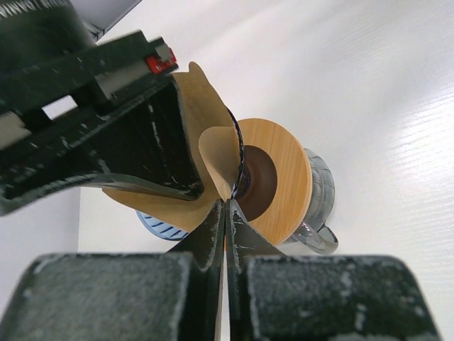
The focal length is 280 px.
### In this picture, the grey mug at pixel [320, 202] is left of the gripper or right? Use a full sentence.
To reach the grey mug at pixel [320, 202], the hand has to go right.

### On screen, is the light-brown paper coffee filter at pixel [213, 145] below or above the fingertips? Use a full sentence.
In the picture, the light-brown paper coffee filter at pixel [213, 145] is above the fingertips.

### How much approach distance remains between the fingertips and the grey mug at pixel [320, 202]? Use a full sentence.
The forward offset of the grey mug at pixel [320, 202] from the gripper's fingertips along the gripper's axis is 7.0 centimeters.

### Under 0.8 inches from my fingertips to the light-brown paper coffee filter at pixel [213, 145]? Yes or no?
no

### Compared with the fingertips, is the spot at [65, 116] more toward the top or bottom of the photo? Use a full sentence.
The spot at [65, 116] is closer to the top edge than the fingertips.

